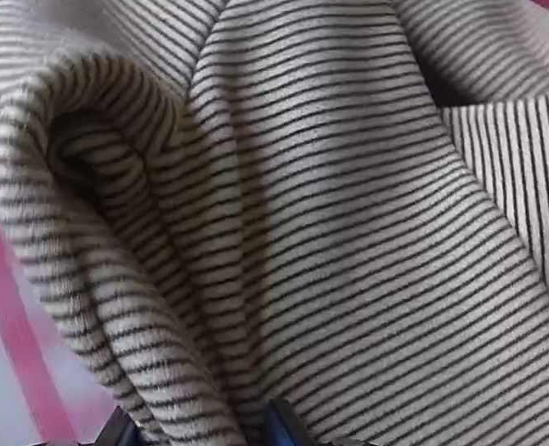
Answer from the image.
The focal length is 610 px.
Which of point x=63, y=362 and point x=60, y=239 is at the greater distance from the camera? Given point x=63, y=362 and point x=60, y=239, the farther one from the lens is point x=63, y=362.
how far point x=63, y=362 from the beige striped garment at x=322, y=158 Measured point to point, point x=63, y=362 and the beige striped garment at x=322, y=158 are 91 mm apart.
Using depth, how far is point x=20, y=218 from point x=60, y=239? In the real scene, point x=20, y=218 and point x=60, y=239 are separated by 9 mm, point to point.
I want to know how far the beige striped garment at x=322, y=158 is from the camera. The beige striped garment at x=322, y=158 sits 165 mm from the camera.
Which is nearer to the camera, would you say: point x=447, y=322 or point x=90, y=313? Between point x=447, y=322 and point x=90, y=313, the lens is nearest to point x=90, y=313.
From the camera's viewpoint, is point x=29, y=164 closer in than point x=275, y=376? Reply YES or NO. YES
